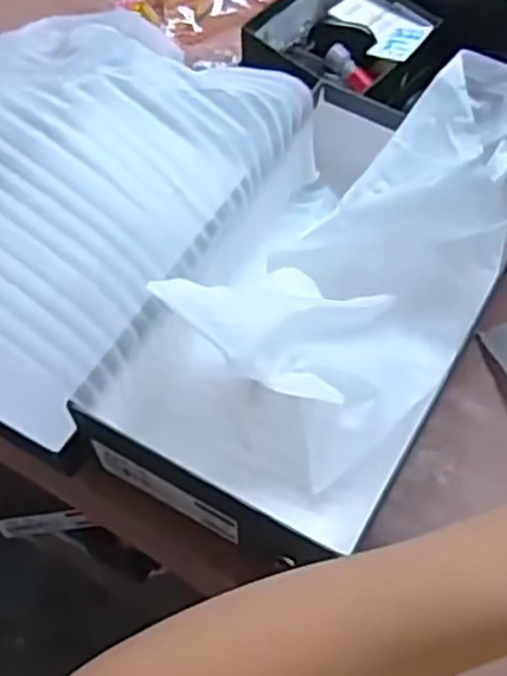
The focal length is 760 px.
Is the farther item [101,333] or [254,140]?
[254,140]

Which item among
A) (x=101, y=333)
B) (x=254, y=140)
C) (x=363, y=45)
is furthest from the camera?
(x=363, y=45)

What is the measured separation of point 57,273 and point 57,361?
0.155 feet

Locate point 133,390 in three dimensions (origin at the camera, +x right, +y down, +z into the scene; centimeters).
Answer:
(-7.4, 3.4, 47.8)

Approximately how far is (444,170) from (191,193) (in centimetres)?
14.9

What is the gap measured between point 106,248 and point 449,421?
252 millimetres

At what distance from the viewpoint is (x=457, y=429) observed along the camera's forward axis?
0.51 metres

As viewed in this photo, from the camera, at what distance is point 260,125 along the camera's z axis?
0.49m

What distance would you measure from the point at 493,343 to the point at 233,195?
0.681 ft

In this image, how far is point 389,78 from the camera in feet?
1.99

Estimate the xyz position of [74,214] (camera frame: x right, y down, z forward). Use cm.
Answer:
(-9.7, -6.6, 42.8)

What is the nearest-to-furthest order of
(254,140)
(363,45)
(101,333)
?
(101,333) < (254,140) < (363,45)

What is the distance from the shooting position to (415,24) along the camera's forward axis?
63.0cm

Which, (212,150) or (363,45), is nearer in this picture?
(212,150)

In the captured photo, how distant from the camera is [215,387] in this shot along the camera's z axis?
508 millimetres

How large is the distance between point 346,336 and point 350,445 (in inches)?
2.68

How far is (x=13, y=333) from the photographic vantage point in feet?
1.33

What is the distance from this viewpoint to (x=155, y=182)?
0.45 m

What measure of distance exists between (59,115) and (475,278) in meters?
0.28

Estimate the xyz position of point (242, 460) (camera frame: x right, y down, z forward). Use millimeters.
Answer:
(-7, 80, 485)

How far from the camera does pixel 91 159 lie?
17.18 inches

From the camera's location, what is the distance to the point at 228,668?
0.25 metres
